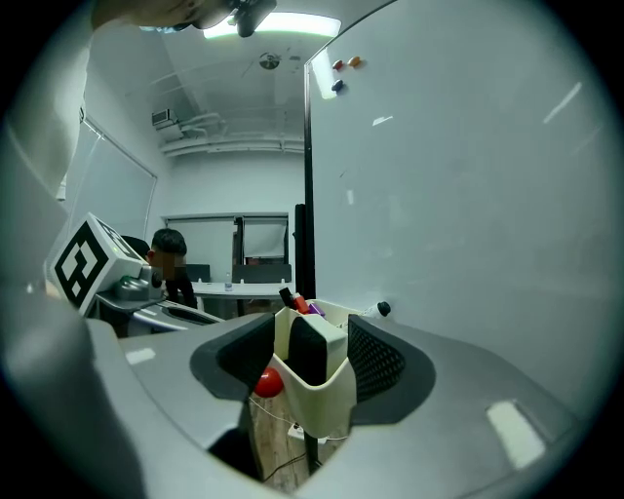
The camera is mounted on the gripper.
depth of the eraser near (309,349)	10.4 centimetres
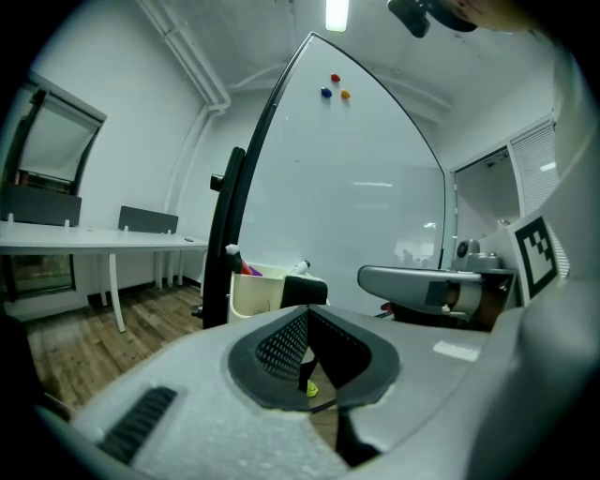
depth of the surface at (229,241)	19.1 centimetres
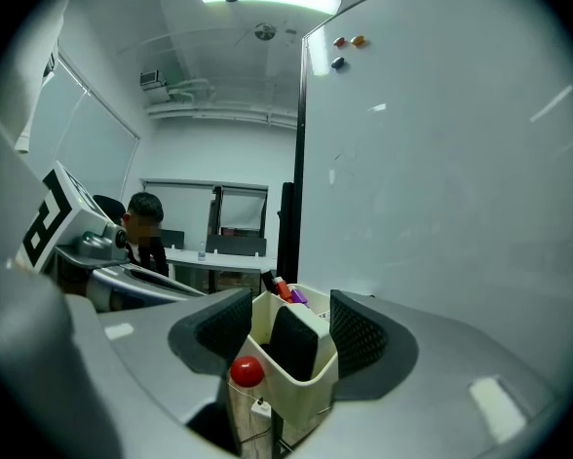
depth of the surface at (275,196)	216.1 centimetres
